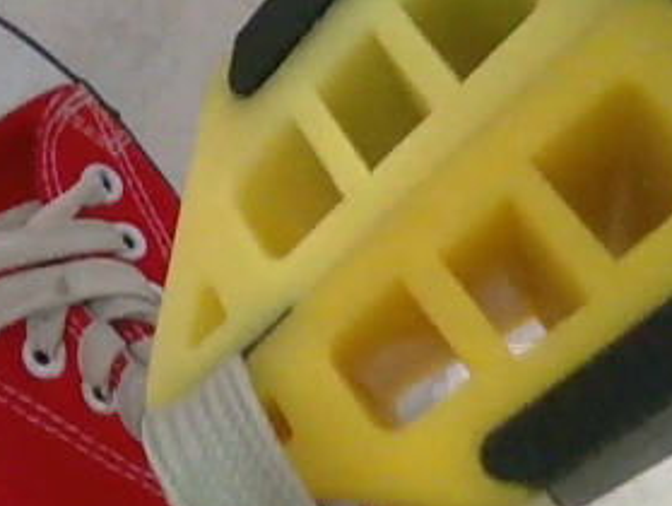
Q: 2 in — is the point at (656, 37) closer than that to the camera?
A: no
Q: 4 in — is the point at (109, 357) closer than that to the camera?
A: no
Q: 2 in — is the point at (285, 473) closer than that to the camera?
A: no
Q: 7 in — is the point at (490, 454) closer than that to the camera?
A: yes
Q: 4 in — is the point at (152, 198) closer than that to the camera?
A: no
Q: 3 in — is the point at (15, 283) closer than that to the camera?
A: no
